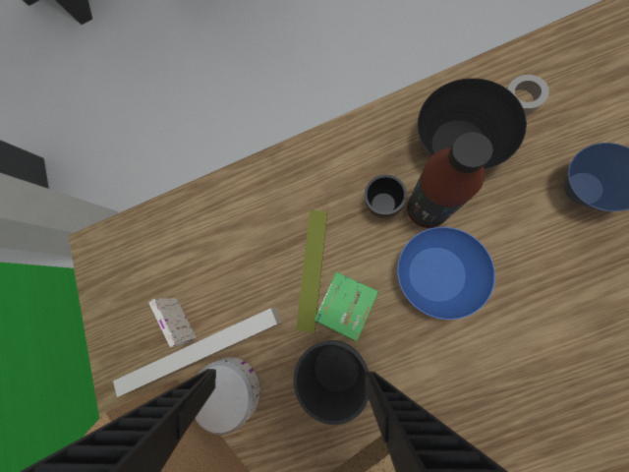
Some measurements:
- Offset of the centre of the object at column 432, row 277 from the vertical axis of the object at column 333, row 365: 17.7 centimeters
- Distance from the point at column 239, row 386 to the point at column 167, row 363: 11.0 centimeters
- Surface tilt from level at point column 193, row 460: 90 deg
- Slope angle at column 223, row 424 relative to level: 0 deg
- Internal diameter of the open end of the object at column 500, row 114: 12.3 centimeters
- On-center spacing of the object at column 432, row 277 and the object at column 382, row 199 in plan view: 11.6 centimeters
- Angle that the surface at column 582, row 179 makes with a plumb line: 90 deg
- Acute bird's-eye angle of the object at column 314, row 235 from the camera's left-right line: 84 deg
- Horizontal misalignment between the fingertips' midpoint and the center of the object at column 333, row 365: 5.2 centimeters
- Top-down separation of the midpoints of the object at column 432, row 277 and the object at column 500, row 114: 18.5 centimeters
